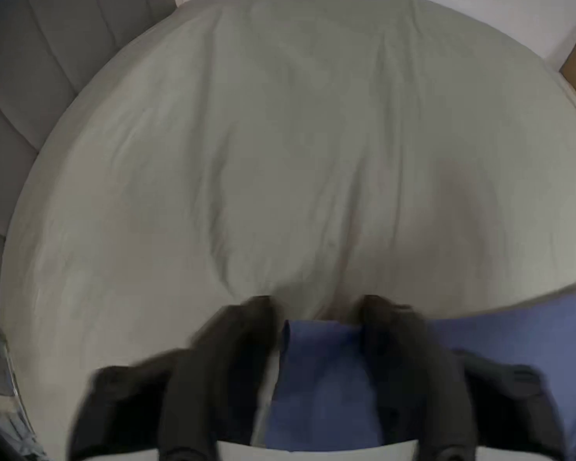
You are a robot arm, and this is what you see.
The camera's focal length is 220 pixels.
The distance between the camera and the point at (184, 243) comes out to 125 millimetres.
The Euclidean distance from the point at (238, 282) to the point at (333, 276) measures 49 millimetres.
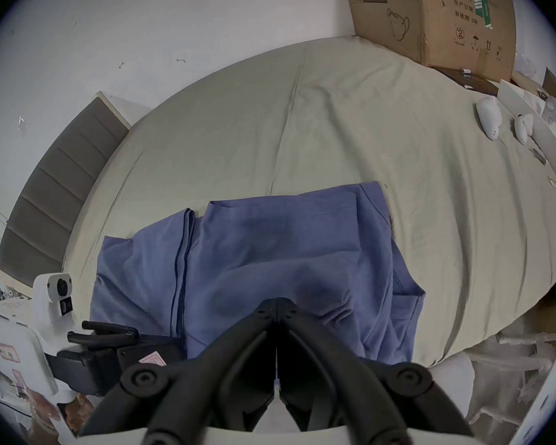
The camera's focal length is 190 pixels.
The distance between the camera and the point at (221, 193) comes out to 257 millimetres.
The Euclidean distance from the point at (232, 85) to the point at (306, 321) measures 670 millimetres.
